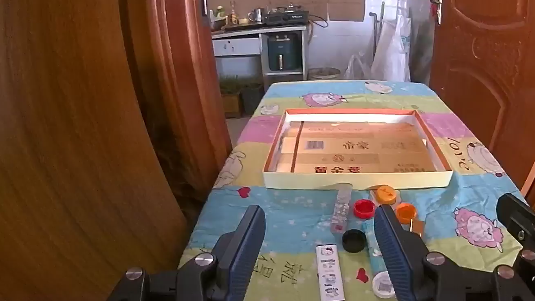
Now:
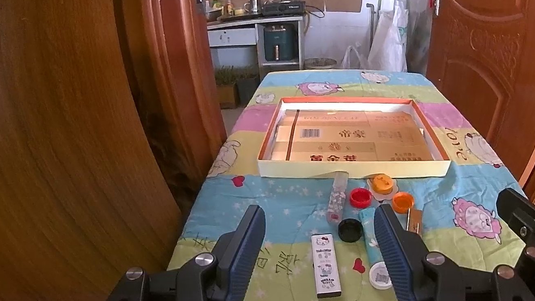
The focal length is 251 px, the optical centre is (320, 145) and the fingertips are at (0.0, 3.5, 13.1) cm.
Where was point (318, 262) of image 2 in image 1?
[322, 272]
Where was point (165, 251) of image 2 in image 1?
[171, 258]
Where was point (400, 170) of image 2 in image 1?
[403, 181]
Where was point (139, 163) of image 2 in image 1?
[146, 174]
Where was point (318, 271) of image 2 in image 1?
[322, 280]
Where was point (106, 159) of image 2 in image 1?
[115, 171]
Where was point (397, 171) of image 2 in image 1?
[400, 182]
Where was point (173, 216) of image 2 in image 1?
[179, 226]
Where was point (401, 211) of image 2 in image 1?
[404, 222]
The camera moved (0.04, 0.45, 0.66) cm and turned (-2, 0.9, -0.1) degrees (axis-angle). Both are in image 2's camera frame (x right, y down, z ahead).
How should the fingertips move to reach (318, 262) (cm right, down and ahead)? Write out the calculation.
Match in image 1: (322, 272)
Lens distortion: too large to triangulate
Estimated depth ≈ 25.0 cm
Right of the camera ≈ -0.3 cm
Down from the camera ≈ 12.6 cm
From the fingertips = (right, down, depth) - fingertips = (-0.3, 12.6, 25.0) - (0.0, 3.5, 13.1) = (-0.3, 9.1, 11.9) cm
Between the fingers? no
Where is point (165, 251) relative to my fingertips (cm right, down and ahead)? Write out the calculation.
Match in image 1: (171, 258)
Lens distortion: too large to triangulate
Estimated depth ≈ 26.1 cm
Right of the camera ≈ -20.5 cm
Down from the camera ≈ 13.9 cm
From the fingertips = (right, down, depth) - fingertips = (-20.5, 13.9, 26.1) - (0.0, 3.5, 13.1) = (-20.5, 10.4, 13.0) cm
Between the fingers? no
